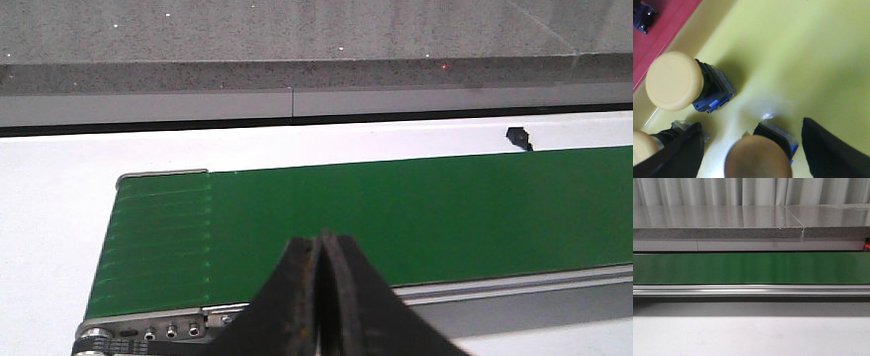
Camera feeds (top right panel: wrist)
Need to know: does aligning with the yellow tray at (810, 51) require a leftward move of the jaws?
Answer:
No
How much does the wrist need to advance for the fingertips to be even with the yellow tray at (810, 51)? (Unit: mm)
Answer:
75 mm
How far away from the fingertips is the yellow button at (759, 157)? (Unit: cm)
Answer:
2.3 cm
